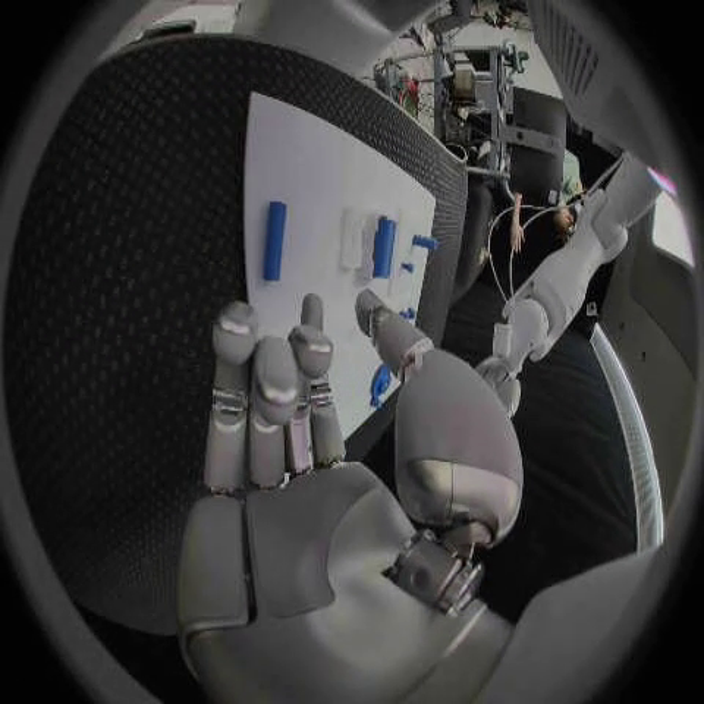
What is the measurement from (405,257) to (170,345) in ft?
1.116

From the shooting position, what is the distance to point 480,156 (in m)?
1.042

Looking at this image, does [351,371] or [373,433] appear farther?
[373,433]

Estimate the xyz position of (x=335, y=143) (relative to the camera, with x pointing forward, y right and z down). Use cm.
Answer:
(15.5, -1.1, -16.5)

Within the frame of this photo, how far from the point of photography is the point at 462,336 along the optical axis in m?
1.716

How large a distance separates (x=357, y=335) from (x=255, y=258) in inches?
6.97

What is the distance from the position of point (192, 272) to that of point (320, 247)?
121 millimetres

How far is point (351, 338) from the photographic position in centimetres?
28.4

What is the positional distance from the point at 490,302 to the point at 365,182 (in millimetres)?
2516

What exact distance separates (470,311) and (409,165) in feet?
6.923

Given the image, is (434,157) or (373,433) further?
(373,433)

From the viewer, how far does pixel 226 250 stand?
12.9 cm

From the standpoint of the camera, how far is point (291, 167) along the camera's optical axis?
0.136m

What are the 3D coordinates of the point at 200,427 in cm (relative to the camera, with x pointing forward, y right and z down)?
(15.2, -13.8, 5.8)

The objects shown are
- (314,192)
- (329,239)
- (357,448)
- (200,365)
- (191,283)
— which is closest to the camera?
(191,283)

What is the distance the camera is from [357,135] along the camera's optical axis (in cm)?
17.1

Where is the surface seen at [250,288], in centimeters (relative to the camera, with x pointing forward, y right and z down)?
(15.1, -8.0, -4.2)

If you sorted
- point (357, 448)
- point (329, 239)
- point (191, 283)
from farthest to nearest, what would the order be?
point (357, 448)
point (329, 239)
point (191, 283)

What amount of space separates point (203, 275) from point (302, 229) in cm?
9.3

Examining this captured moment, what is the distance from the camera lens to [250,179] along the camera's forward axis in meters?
0.117

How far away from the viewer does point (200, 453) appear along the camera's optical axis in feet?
0.518

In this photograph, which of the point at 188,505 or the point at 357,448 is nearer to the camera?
the point at 188,505

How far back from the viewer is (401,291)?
35.5 cm
